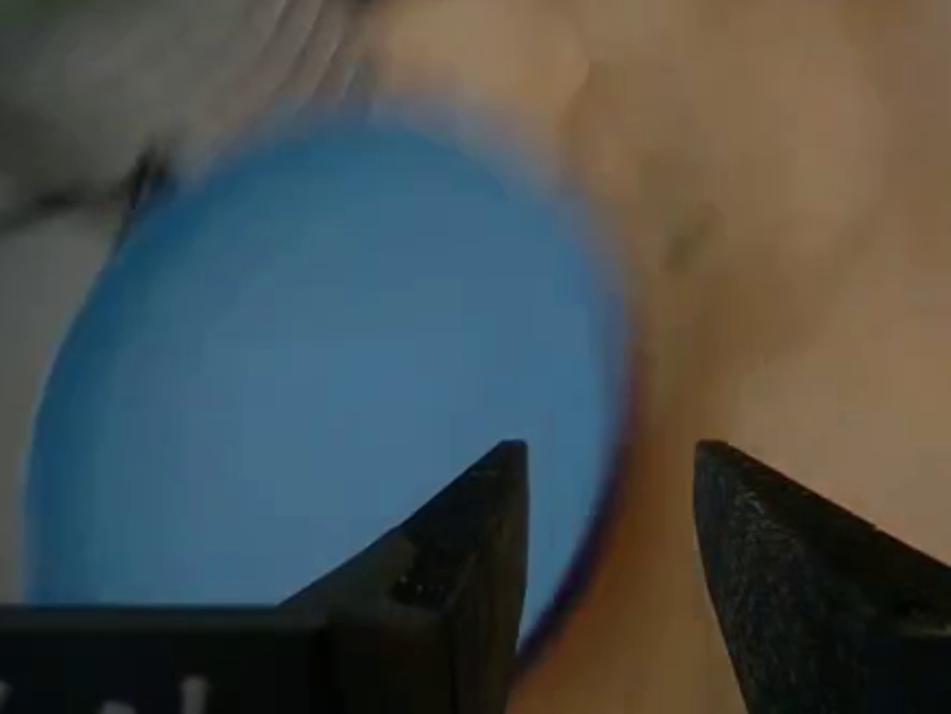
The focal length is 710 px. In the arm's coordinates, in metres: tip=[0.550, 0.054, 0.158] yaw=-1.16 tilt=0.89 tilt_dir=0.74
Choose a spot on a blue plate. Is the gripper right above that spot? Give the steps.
Blue plate: at (347, 324)
Where the gripper would land: (762, 607)
Error right in the image ≈ -0.112 m
Error up in the image ≈ 0.085 m
Image right, in the arm's axes = (cos(yaw), sin(yaw)) = (cos(-1.16), sin(-1.16)) = (0.399, -0.917)
Image up, in the arm's axes = (-sin(yaw), cos(yaw)) = (0.917, 0.399)
Move = error right * image right + error up * image up = -0.112 * (0.399, -0.917) + 0.085 * (0.917, 0.399) = (0.033, 0.137) m
New position = tip + move = (0.550, 0.054) + (0.033, 0.137) = (0.583, 0.191) m
Distance to move = sqrt(0.033^2 + 0.137^2) = 0.141 m
Lined up (within 0.02 m)? 0.141 >= 0.02, so no
